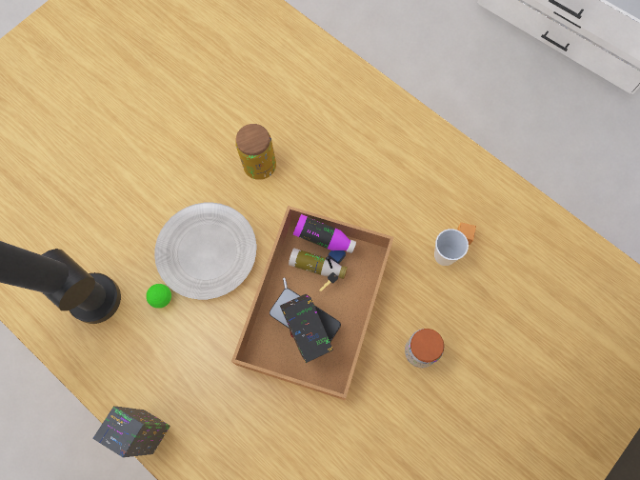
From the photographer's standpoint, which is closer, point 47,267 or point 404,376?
point 47,267

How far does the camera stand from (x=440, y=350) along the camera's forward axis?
1270 millimetres

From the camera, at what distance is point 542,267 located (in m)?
1.429

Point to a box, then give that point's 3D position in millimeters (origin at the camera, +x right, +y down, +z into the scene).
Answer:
(306,328), at (-29, 186, 1263)

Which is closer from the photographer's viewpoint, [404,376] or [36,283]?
[36,283]

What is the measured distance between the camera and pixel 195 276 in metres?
1.436

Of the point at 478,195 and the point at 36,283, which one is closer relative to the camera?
the point at 36,283

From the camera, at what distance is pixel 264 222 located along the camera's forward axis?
1480mm

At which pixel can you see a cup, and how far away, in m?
[450,247], 1.445 m

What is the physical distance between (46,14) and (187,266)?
850mm

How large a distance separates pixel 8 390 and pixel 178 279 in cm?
102.3

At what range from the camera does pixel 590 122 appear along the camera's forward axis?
2.304 m

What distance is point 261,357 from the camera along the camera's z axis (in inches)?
54.12

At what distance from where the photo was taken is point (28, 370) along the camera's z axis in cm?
205.7

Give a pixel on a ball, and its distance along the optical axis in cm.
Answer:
[158, 295], 137.1 cm

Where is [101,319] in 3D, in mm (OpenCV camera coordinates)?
(-501, 182, 1388)

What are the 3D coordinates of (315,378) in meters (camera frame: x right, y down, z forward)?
(-0.009, 0.314, 1.357)

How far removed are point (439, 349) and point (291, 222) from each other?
472 mm

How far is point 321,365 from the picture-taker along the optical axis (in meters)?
1.366

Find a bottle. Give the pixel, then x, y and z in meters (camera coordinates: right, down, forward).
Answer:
[315, 264], at (-0.010, 0.057, 1.397)

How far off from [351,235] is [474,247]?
11.87 inches
